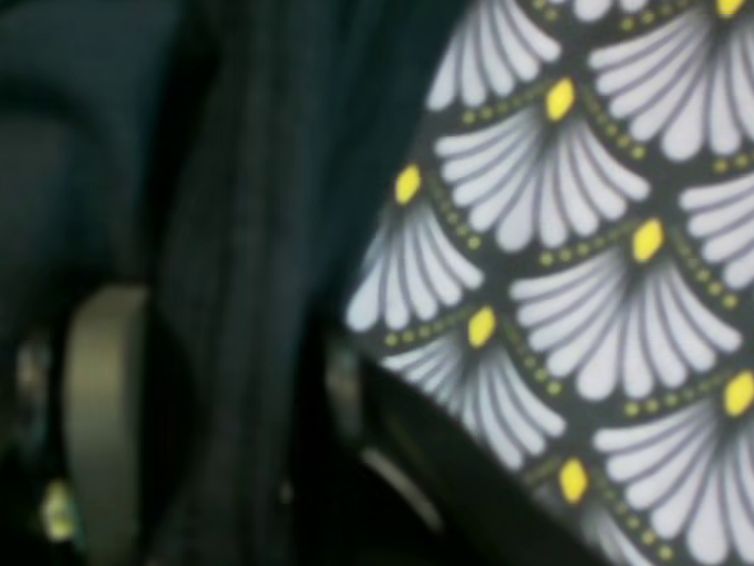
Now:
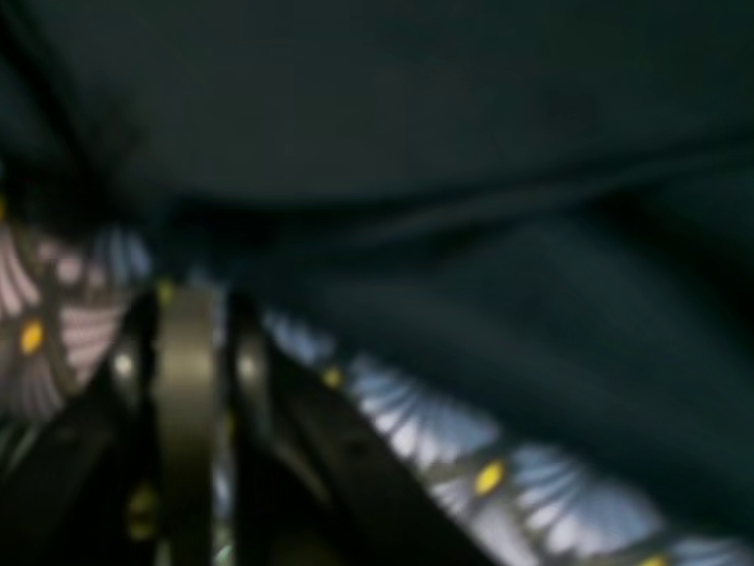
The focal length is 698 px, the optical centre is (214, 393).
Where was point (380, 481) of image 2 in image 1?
on the gripper
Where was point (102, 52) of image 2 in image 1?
out of view
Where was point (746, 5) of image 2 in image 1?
out of view
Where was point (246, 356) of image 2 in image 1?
on the gripper
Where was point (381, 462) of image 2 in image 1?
on the gripper
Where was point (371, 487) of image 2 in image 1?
on the gripper
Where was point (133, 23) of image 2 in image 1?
out of view
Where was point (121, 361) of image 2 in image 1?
on the gripper
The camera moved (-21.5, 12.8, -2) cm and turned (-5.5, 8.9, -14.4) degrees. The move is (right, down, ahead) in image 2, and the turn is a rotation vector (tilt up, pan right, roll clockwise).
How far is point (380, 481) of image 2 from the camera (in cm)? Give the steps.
In image 1: it moves with the camera, so can't triangulate
Estimated depth ≈ 7.5 cm
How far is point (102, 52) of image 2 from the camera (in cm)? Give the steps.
In image 1: out of view, so can't triangulate
Estimated depth ≈ 13.3 cm
